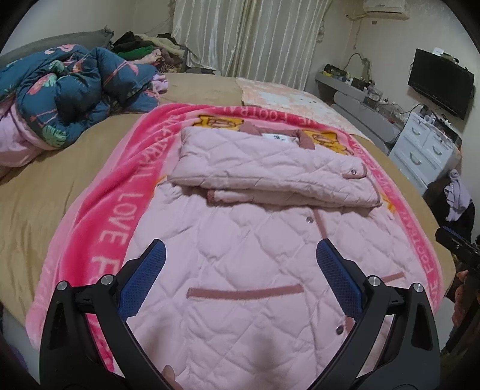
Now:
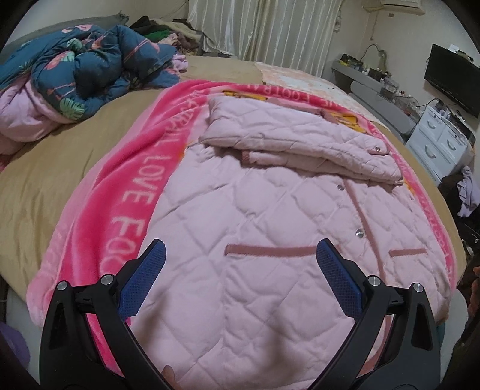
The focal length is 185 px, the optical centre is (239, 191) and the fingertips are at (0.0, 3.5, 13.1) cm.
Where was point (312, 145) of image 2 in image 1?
[278, 180]
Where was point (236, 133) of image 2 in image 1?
[200, 173]
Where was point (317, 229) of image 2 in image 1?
[278, 269]
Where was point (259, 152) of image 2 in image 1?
[224, 191]
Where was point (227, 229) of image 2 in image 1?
[189, 273]
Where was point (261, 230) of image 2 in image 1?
[221, 273]
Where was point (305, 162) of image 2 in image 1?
[271, 197]
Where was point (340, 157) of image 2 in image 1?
[309, 190]
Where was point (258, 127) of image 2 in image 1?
[225, 163]
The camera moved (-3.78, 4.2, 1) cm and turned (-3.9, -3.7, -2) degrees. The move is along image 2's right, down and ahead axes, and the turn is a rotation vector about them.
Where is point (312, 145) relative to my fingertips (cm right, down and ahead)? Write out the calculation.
In image 1: (278, 180)
Lens distortion: too large to triangulate
Depth ≈ 29.1 cm
Right of the camera ≈ 12.3 cm
Down from the camera ≈ -7.7 cm
Offset = (right, down, depth) - fingertips = (12.3, -7.7, 29.1) - (0.0, 3.5, 13.1) = (12.3, -11.2, 16.0) cm
Between the fingers? no
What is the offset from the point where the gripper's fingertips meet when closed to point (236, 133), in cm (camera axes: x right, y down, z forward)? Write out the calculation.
In image 1: (200, 173)
Lens distortion: too large to triangulate
Depth ≈ 29.8 cm
Right of the camera ≈ -0.6 cm
Down from the camera ≈ -9.6 cm
Offset = (right, down, depth) - fingertips = (-0.6, -9.6, 29.8) - (0.0, 3.5, 13.1) = (-0.6, -13.1, 16.7) cm
Between the fingers? no
